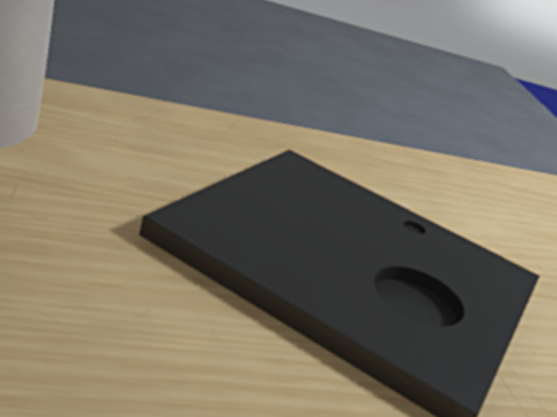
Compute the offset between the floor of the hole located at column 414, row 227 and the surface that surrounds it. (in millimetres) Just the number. 3
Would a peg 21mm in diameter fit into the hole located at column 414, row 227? no
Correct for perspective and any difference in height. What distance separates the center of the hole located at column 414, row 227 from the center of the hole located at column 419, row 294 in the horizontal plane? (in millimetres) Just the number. 74
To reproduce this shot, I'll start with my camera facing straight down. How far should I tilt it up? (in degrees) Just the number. 62
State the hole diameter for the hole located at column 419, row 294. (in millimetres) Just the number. 49
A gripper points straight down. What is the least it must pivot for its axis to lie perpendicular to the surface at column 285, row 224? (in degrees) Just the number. 0
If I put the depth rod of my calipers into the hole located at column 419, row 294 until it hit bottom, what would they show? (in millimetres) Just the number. 9
